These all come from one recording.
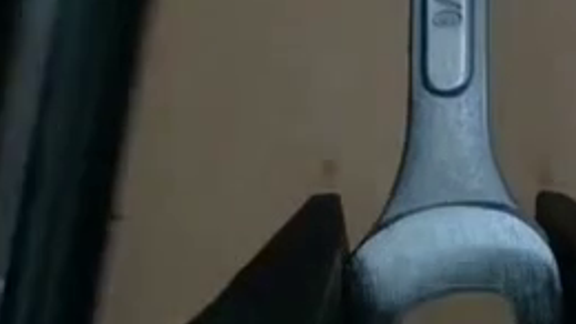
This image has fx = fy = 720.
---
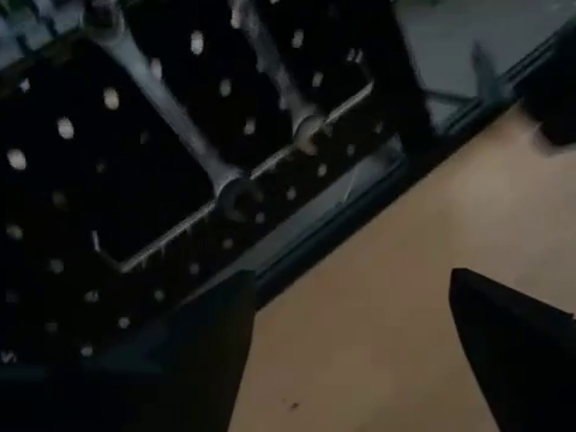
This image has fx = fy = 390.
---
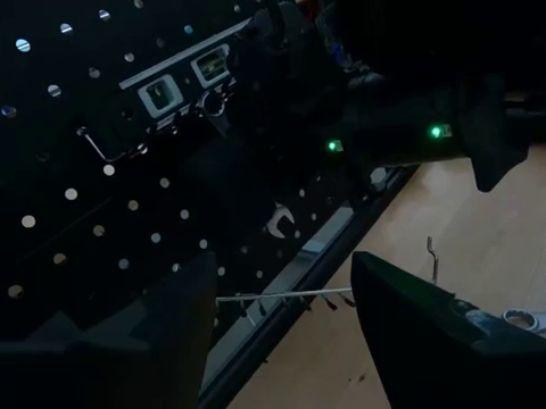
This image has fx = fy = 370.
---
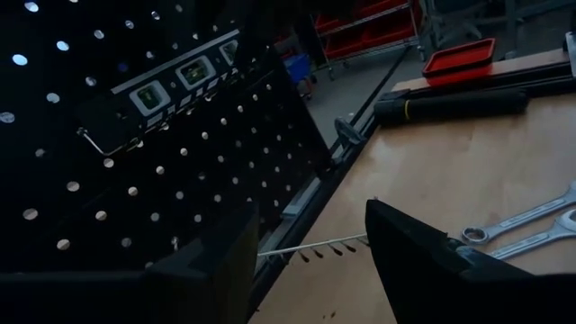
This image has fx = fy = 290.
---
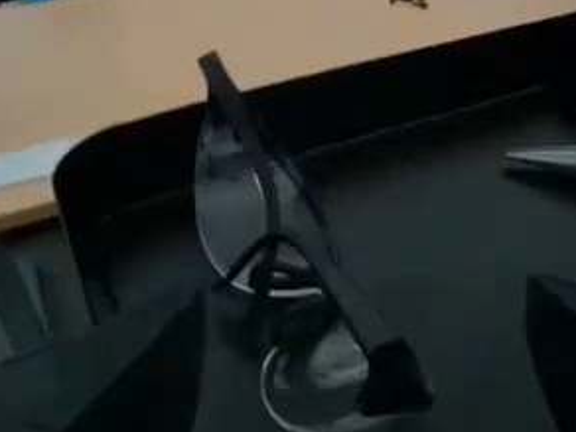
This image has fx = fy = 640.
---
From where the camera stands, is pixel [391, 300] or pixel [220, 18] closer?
In the comparison between pixel [391, 300] and pixel [220, 18], the closer to the camera is pixel [391, 300].
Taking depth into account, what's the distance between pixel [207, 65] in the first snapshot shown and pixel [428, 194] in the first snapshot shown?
Pixel [428, 194] in the first snapshot shown lies at a distance from pixel [207, 65] in the first snapshot shown of about 19.0 cm.
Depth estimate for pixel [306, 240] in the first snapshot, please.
From where the picture was taken, pixel [306, 240] in the first snapshot is about 8.7 cm away.
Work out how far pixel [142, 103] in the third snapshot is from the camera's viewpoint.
From where the picture was taken, pixel [142, 103] in the third snapshot is about 25.9 cm away.
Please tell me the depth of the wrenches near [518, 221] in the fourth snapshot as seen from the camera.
The wrenches near [518, 221] in the fourth snapshot has a depth from the camera of 27.9 cm.
